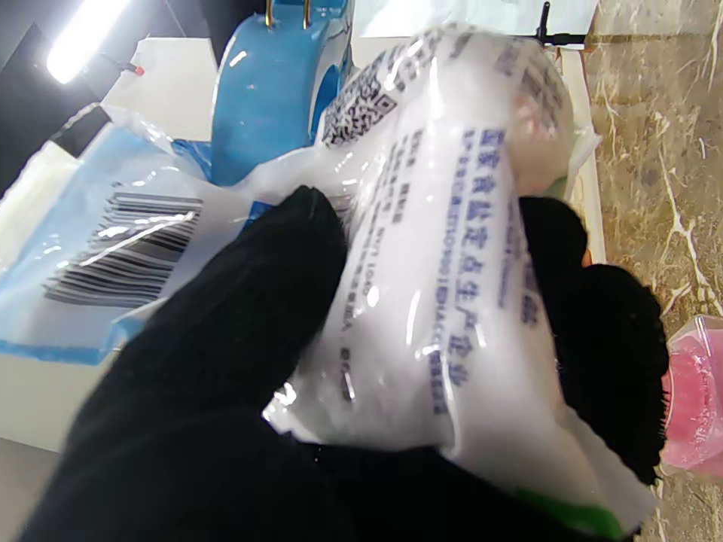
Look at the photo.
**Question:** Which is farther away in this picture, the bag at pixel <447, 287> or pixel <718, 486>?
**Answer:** pixel <718, 486>

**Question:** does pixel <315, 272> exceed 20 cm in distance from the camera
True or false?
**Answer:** false

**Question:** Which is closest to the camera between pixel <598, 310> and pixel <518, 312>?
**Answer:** pixel <518, 312>

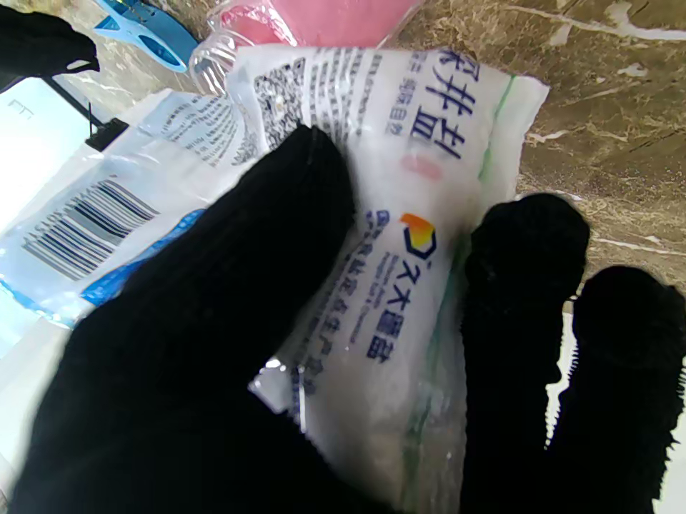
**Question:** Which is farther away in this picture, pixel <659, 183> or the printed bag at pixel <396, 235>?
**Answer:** pixel <659, 183>

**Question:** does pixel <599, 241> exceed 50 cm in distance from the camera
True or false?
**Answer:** false

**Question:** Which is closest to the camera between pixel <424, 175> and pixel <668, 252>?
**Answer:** pixel <424, 175>

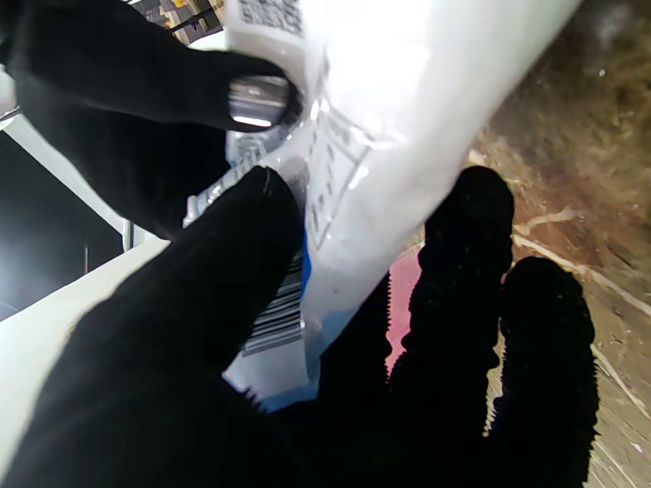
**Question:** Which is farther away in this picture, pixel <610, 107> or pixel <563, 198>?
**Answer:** pixel <563, 198>

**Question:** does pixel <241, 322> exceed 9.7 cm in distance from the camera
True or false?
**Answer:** false

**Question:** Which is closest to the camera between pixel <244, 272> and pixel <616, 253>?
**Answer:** pixel <244, 272>

